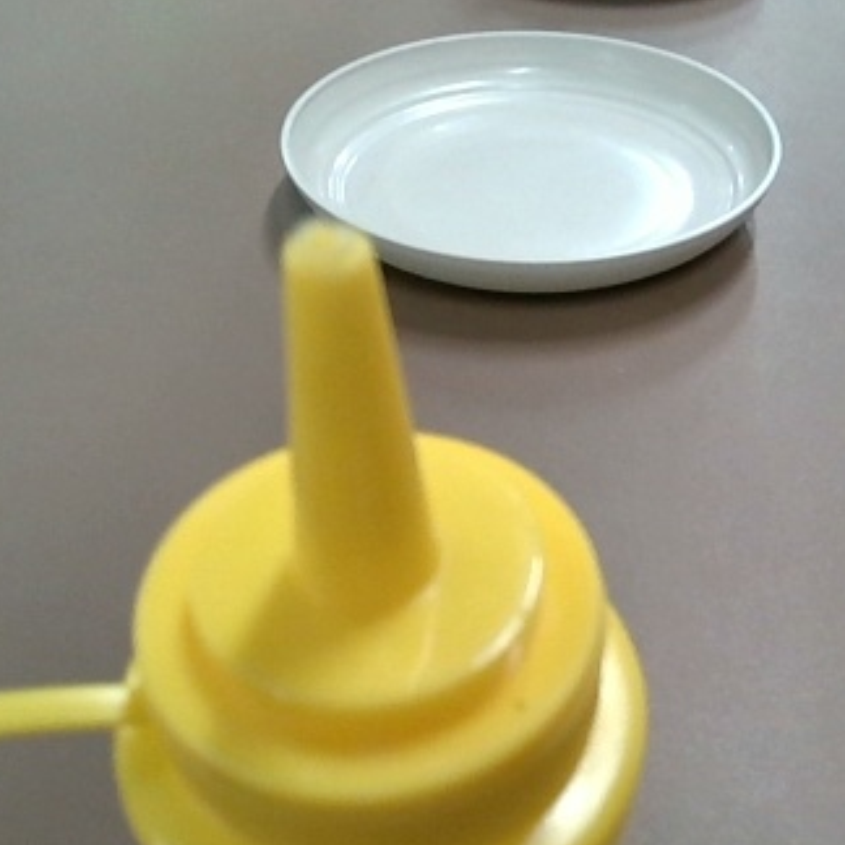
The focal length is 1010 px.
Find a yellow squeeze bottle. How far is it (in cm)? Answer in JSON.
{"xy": [382, 736], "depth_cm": 6.9}
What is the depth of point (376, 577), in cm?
7.2
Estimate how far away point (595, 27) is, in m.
0.544
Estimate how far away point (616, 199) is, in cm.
40.2
